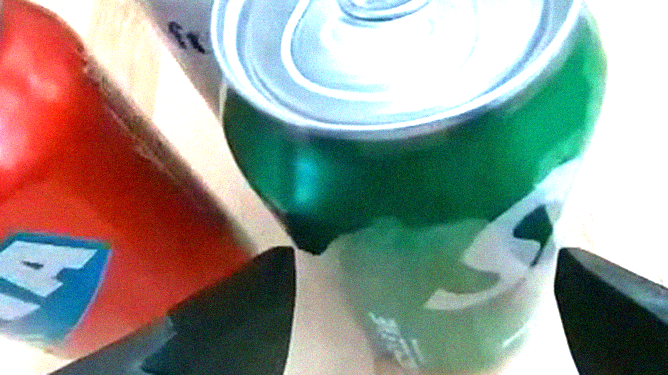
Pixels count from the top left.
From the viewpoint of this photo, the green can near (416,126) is 65 mm away.
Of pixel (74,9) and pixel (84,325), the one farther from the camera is pixel (74,9).
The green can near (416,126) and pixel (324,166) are 14 mm apart.
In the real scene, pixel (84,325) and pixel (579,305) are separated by 108 mm, point to point.
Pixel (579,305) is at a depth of 92 mm.
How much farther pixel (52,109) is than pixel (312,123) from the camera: 37 mm.
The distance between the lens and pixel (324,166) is 72 mm.
